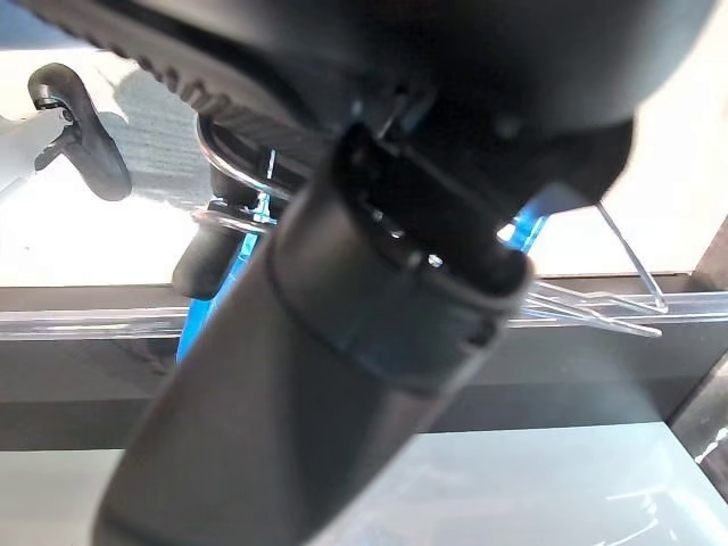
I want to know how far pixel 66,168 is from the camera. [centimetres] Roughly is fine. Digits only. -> 44
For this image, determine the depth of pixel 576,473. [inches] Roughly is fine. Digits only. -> 25
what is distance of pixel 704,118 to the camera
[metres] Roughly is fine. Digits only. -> 0.47
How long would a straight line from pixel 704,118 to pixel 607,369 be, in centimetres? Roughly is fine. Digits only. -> 39
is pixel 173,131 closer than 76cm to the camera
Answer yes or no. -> Yes.
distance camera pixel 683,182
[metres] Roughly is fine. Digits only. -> 0.53
